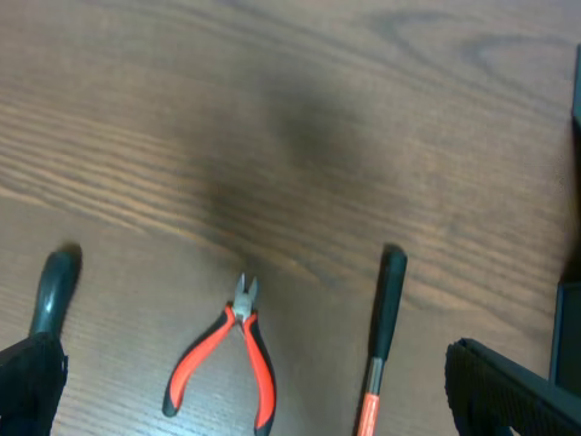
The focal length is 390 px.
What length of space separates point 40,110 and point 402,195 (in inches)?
12.18

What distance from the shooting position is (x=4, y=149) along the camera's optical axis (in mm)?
296

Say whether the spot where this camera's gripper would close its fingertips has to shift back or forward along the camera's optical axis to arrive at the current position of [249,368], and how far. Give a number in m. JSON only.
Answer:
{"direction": "forward", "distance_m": 0.184}

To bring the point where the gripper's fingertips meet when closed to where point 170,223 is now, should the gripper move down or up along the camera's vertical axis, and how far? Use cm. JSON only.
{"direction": "up", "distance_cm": 3.0}

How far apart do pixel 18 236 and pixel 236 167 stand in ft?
0.575

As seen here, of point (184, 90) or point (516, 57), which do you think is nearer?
point (184, 90)

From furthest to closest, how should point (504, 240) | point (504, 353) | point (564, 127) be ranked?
point (564, 127)
point (504, 240)
point (504, 353)

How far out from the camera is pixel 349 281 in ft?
1.008

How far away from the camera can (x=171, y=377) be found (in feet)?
0.860

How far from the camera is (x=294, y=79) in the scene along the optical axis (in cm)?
35.1

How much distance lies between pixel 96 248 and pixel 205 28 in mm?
219

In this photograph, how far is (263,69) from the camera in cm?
34.9

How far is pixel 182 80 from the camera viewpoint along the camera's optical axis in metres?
0.335

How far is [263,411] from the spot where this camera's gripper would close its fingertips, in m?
0.195

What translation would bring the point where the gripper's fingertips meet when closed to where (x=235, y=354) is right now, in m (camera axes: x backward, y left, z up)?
(-0.186, 0.031, -0.064)

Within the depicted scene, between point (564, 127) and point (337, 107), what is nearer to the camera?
point (337, 107)

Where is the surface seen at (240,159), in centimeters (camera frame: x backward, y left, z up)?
(-32.2, 4.2, 4.8)

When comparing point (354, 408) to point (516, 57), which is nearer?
point (354, 408)

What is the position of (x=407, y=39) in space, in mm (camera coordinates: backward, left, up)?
(-380, -109, 168)

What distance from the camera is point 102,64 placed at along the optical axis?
32.9 centimetres

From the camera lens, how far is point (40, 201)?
0.289 m

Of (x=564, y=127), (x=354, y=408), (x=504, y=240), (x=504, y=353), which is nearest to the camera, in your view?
(x=354, y=408)

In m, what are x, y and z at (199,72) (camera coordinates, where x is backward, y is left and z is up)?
(-0.340, 0.081, 0.128)

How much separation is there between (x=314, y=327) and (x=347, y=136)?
16.2cm

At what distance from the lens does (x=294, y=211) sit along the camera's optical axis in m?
0.317

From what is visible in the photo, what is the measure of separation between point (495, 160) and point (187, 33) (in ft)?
0.970

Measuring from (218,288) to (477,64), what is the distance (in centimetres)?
31.5
